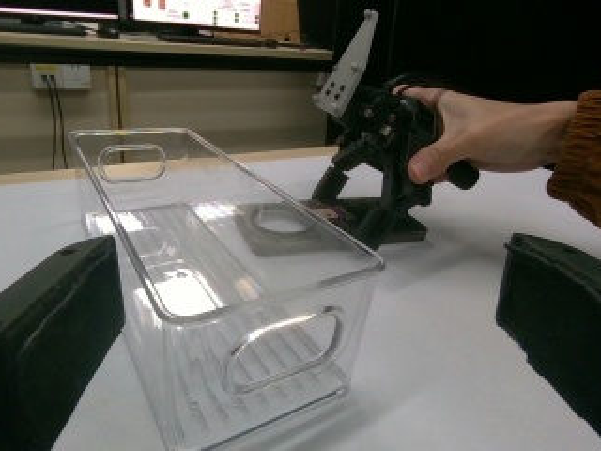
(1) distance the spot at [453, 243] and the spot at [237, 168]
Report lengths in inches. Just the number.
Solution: 9
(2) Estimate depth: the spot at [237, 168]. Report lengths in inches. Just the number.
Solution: 11
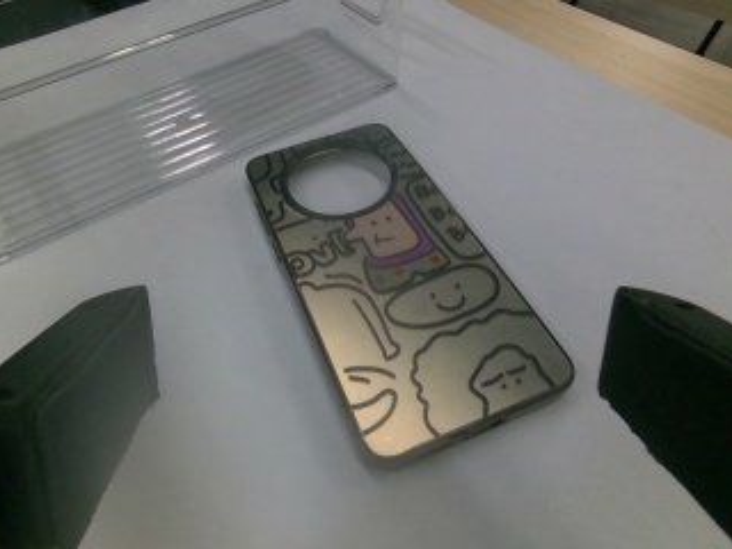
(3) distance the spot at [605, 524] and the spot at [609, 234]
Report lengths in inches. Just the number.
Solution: 5
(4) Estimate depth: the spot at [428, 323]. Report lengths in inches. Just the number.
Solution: 7
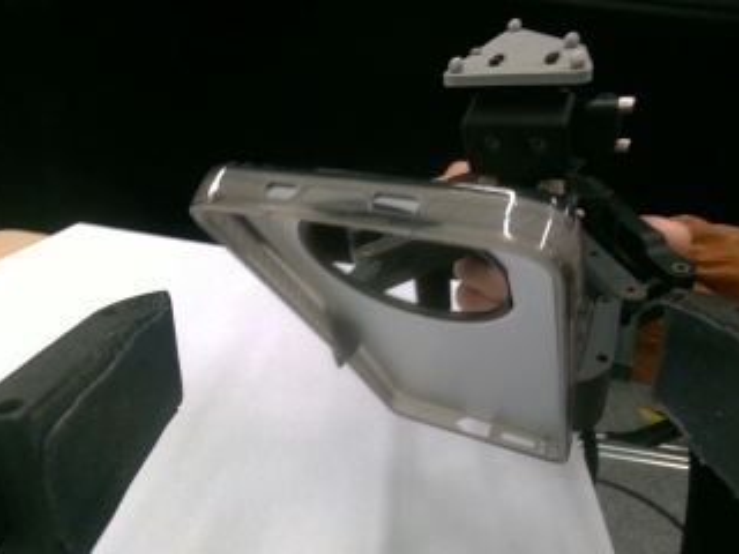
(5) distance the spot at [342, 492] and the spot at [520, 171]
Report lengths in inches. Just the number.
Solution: 7
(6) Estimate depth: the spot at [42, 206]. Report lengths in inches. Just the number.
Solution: 52
